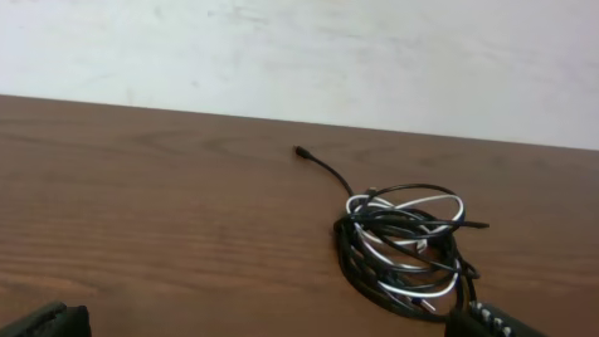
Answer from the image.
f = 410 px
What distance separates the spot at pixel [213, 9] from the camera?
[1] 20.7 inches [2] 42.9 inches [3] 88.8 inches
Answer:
1
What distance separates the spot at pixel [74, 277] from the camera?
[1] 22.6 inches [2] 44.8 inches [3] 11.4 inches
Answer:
3
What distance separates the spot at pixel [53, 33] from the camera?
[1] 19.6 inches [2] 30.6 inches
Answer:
1
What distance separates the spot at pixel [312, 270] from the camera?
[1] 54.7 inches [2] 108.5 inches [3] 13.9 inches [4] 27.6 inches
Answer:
3
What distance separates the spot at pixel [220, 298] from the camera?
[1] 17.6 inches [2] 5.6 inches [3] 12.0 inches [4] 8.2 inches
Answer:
3
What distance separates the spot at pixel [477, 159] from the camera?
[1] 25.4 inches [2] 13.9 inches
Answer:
1
